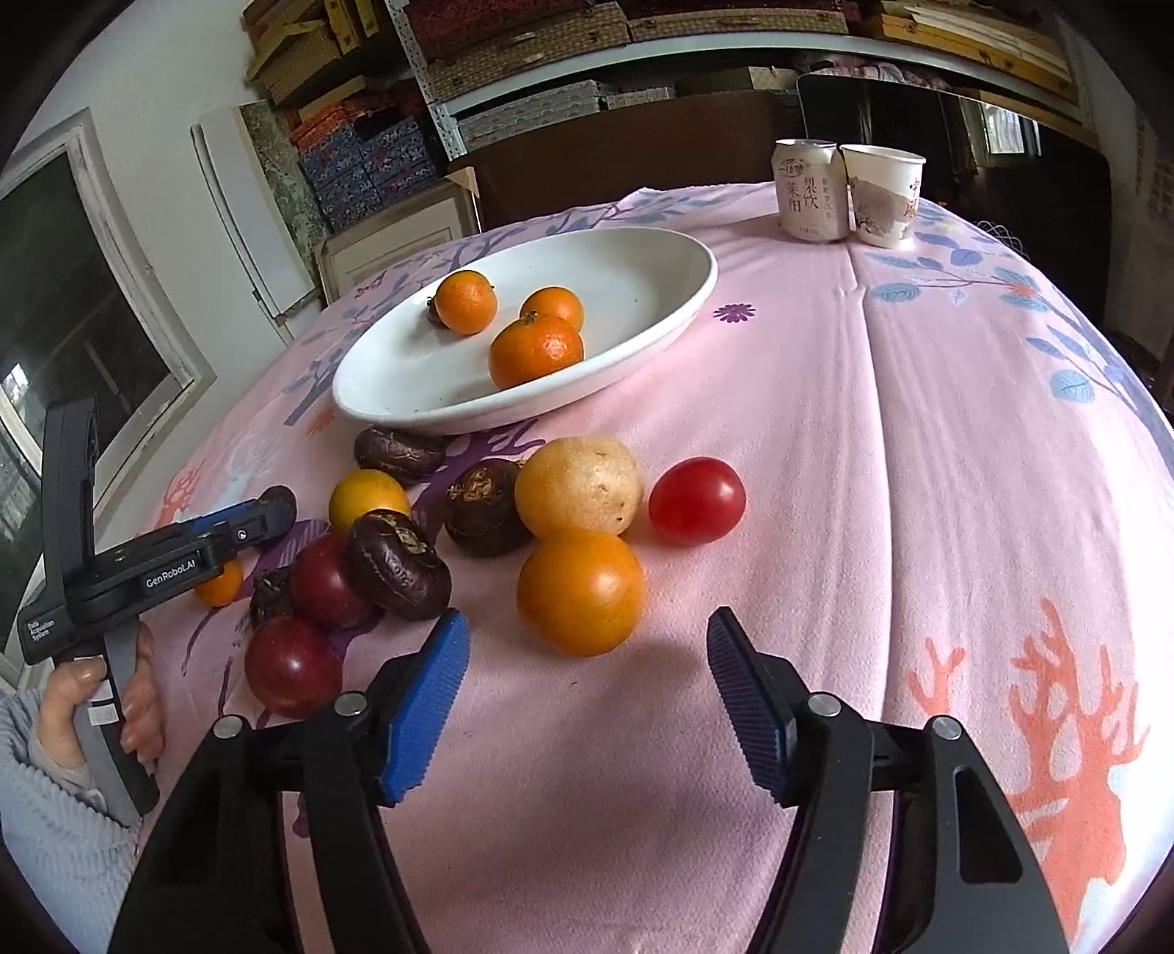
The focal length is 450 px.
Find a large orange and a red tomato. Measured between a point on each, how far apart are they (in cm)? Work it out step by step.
Large orange: at (580, 591), depth ≈ 11.8 cm
Red tomato: at (697, 500), depth ≈ 13.8 cm
Difference across the image ≈ 4.3 cm
Depth difference = 13.8 - 11.8 = 2.0 cm
Total distance = √(difference across the image² + depth difference²) = √(4.3² + 2.0²) = 4.7 cm
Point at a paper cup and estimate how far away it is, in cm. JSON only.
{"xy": [883, 191], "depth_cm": 23.0}
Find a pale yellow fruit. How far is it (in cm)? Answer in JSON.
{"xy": [580, 489], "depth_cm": 13.8}
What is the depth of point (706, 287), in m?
0.204
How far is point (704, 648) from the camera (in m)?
0.127
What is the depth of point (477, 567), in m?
0.171
